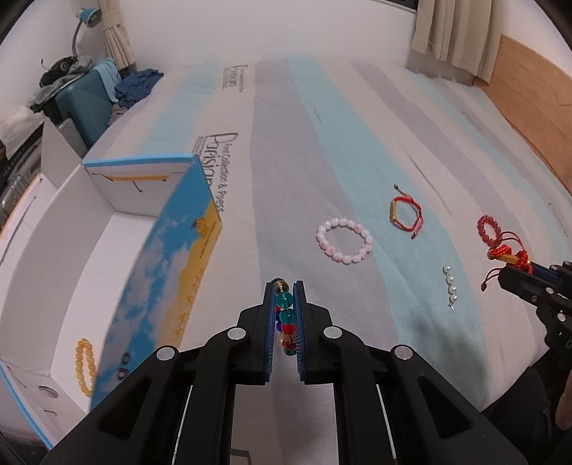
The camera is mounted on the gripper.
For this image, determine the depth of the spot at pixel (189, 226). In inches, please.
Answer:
Approx. 8.6 in.
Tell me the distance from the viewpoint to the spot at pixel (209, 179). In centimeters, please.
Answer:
Approx. 38.4 cm.
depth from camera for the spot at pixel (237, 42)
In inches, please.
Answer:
Approx. 30.6 in.
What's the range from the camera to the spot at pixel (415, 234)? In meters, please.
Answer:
Approx. 0.299 m.
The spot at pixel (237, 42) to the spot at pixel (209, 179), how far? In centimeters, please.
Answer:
Approx. 89.7 cm.
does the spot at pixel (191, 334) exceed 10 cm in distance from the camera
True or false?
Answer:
True.
